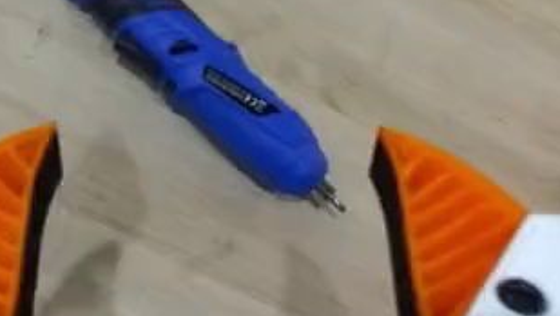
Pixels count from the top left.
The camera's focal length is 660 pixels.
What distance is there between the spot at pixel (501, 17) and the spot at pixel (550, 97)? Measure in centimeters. That's roughly 4.6 cm.
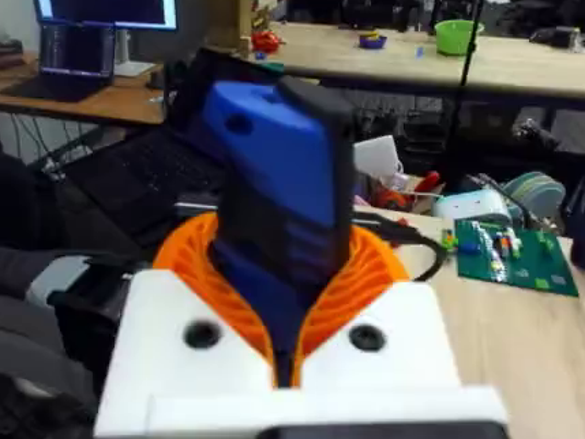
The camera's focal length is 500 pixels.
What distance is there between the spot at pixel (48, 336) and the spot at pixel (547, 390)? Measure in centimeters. That's roughly 52.9 cm.
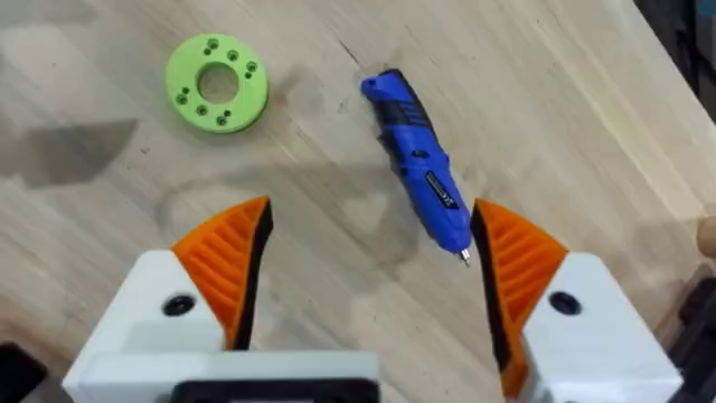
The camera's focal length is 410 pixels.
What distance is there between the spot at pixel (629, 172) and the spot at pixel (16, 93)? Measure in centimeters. That's roughly 67.6 cm.
